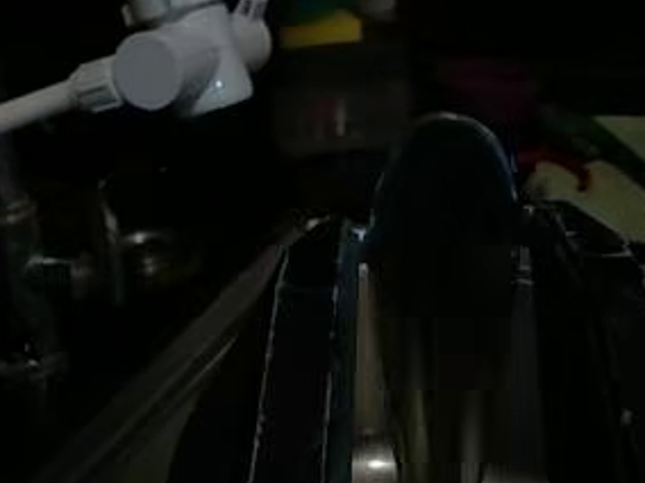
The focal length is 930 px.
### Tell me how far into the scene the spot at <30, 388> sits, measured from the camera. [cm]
51.9 cm.

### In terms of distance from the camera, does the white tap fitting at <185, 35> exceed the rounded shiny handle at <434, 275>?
yes

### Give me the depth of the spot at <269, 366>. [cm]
It's about 8.2 cm away.

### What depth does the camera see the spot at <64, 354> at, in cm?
Roughly 53.1 cm.

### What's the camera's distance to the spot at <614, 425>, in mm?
75 mm.

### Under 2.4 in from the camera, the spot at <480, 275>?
no

